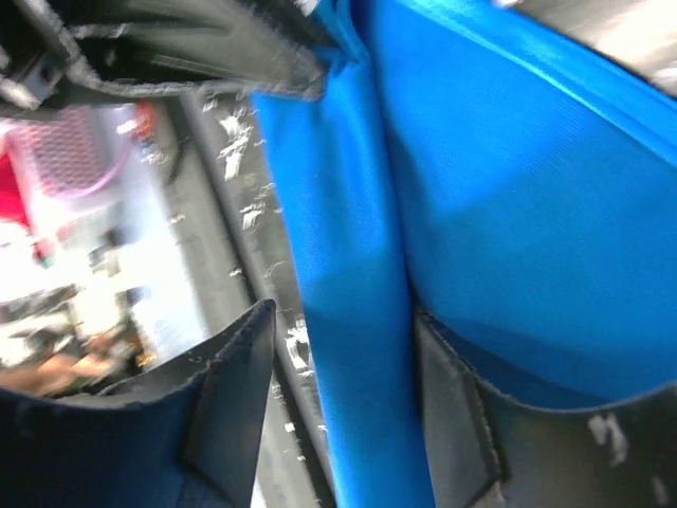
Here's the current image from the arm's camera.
The napkin at (476, 212) is it farther from camera than the surface at (161, 487)? Answer yes or no.
Yes.
Give me the depth of the surface at (483, 123).
About 110mm.
Which one is more in the foreground, the surface at (589, 488) or the surface at (425, 294)?
The surface at (589, 488) is closer.
How far away from the viewer does the surface at (478, 290) sit?
Approximately 122mm.
Say whether the surface at (506, 484) sits closer to the lens than the surface at (223, 206) does. Answer yes or no.
Yes.
